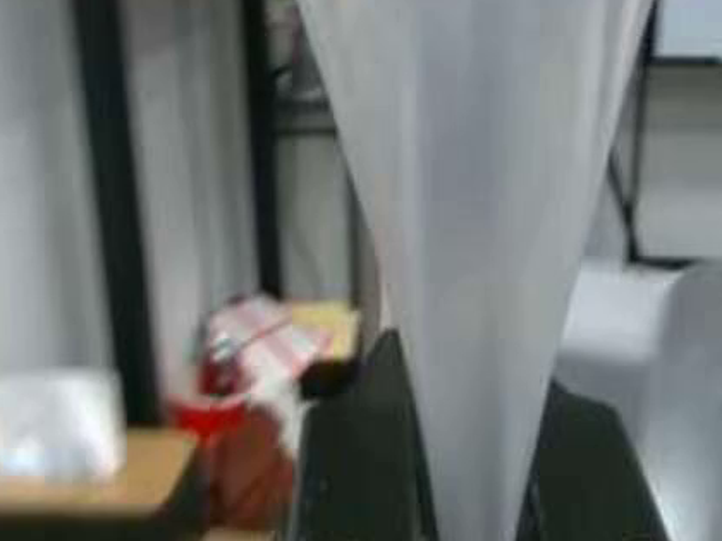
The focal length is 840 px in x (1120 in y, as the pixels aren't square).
[request] I want the one farther from the camera, point <284, 291> or point <148, 9>.
[reply] Point <284, 291> is the more distant one.
[request] Depth comparison between point <107, 143> and point <640, 306>: which is farther?
[reply] Point <107, 143>, it's more distant.
[request] Could you estimate how far point <700, 69> is from the camera? Report lengths in m.
[reply] Somewhere near 2.362 meters.
[request] the depth at point <600, 303>? Report lengths in m.
[reply] Roughly 0.379 meters.
[request] Depth of point <296, 115> from the viewer? Report lengths in m.
[reply] About 1.684 meters.
